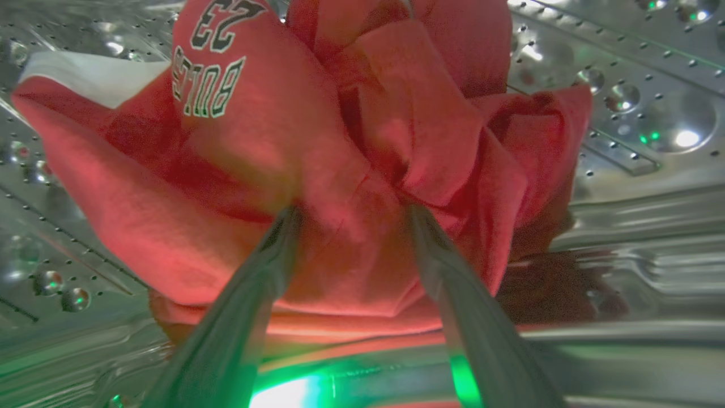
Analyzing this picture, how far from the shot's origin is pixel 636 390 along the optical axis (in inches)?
7.70

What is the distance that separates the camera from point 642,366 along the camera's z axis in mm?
212

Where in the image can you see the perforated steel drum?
(651, 84)

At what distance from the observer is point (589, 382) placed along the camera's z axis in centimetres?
21.1
